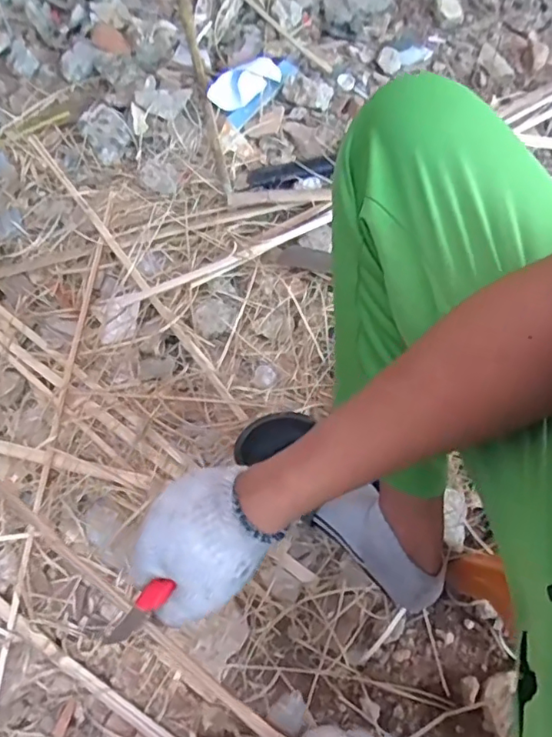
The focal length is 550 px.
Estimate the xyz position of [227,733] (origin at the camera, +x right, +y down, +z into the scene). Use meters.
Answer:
(-0.058, 0.431, 0.655)

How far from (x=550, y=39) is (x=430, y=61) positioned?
8.61 inches

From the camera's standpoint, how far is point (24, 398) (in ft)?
2.594

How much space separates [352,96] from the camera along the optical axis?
3.348 feet

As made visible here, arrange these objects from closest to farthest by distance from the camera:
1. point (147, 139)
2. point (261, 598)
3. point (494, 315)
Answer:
point (494, 315), point (261, 598), point (147, 139)

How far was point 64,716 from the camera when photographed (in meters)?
0.663

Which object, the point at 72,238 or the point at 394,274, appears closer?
the point at 394,274

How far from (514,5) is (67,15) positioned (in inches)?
36.32

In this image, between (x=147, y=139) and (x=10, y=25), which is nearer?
(x=147, y=139)

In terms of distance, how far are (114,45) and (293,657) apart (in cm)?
116.2

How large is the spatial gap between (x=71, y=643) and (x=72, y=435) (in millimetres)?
265

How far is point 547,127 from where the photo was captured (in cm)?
97.1

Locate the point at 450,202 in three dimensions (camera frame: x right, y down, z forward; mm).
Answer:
(130, -124, 414)

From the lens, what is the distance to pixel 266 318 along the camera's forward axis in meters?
0.850

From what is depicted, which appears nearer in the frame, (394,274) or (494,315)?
(494,315)

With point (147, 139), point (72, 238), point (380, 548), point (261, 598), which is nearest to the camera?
point (380, 548)

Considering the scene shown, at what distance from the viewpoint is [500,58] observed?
40.45 inches

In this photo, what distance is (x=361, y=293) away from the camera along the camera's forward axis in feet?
1.647

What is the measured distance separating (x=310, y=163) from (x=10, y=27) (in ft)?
2.588

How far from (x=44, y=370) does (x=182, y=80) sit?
636mm

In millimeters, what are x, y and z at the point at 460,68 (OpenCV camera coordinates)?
(350, -568, 1049)

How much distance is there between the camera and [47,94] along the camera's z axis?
43.20 inches

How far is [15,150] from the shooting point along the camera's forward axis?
101.5 cm
